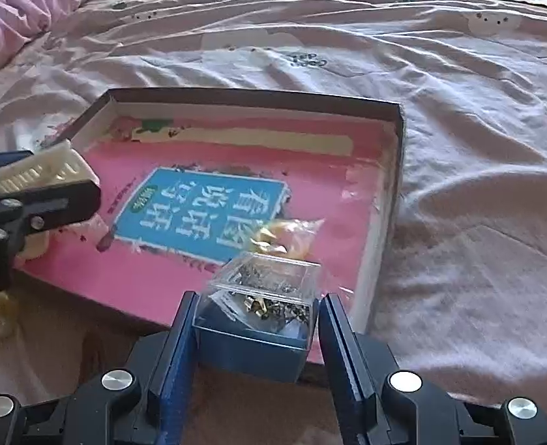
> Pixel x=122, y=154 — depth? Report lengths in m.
0.364m
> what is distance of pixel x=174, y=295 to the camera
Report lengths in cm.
25.1cm
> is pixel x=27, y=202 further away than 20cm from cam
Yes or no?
No
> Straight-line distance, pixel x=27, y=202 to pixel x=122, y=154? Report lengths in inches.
9.6in
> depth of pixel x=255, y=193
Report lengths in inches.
12.0in
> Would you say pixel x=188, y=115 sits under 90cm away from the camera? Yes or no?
Yes
